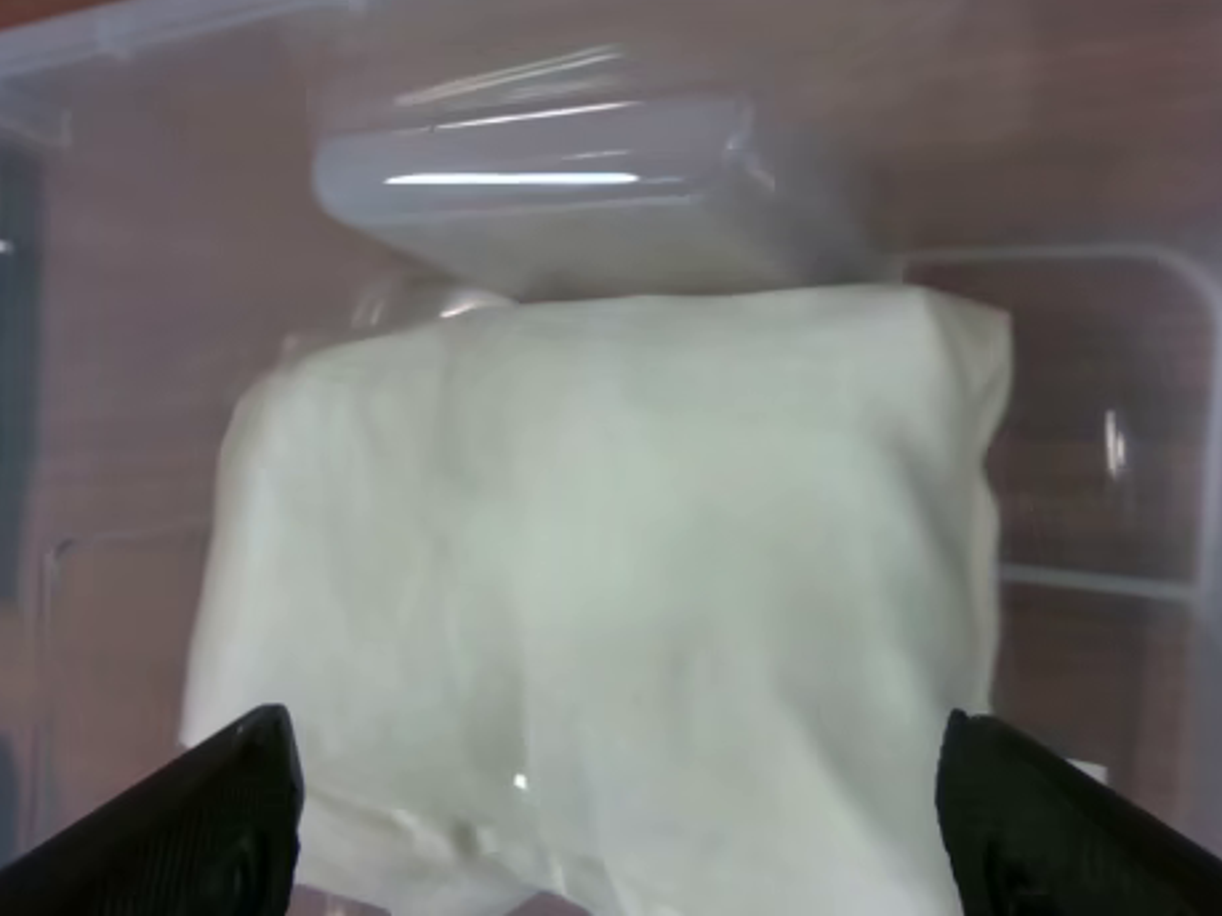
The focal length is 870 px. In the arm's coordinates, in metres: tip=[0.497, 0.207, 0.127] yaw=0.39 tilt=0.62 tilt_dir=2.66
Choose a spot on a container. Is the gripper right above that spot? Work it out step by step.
Container: at (1154, 147)
Spot straight below the gripper: (783, 646)
Gap right in the picture: about 0.065 m
Gap up in the picture: about 0.103 m
Picture right, in the arm's axes = (cos(yaw), sin(yaw)) = (cos(0.39), sin(0.39)) = (0.925, 0.380)
Picture up, in the arm's axes = (-sin(yaw), cos(yaw)) = (-0.380, 0.925)
Move = gap right * picture right + gap up * picture up = 0.065 * (0.925, 0.380) + 0.103 * (-0.380, 0.925) = (0.021, 0.120) m
Target = tip + move = (0.497, 0.207) + (0.021, 0.120) = (0.518, 0.327) m
Distance to move = sqrt(0.021^2 + 0.120^2) = 0.122 m
Lined up (within 0.02 m)? 0.122 >= 0.02, so no
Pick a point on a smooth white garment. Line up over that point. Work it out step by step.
Smooth white garment: at (603, 581)
Spot straight below the gripper: (783, 646)
Gap right in the picture: about -0.036 m
Gap up in the picture: about 0.008 m
Picture right, in the arm's axes = (cos(yaw), sin(yaw)) = (cos(0.39), sin(0.39)) = (0.925, 0.380)
Picture up, in the arm's axes = (-sin(yaw), cos(yaw)) = (-0.380, 0.925)
Move = gap right * picture right + gap up * picture up = -0.036 * (0.925, 0.380) + 0.008 * (-0.380, 0.925) = (-0.036, -0.006) m
Target = tip + move = (0.497, 0.207) + (-0.036, -0.006) = (0.461, 0.201) m
Distance to move = sqrt((-0.036)^2 + (-0.006)^2) = 0.036 m
Lined up before moving (within 0.02 m)? 0.036 >= 0.02, so no
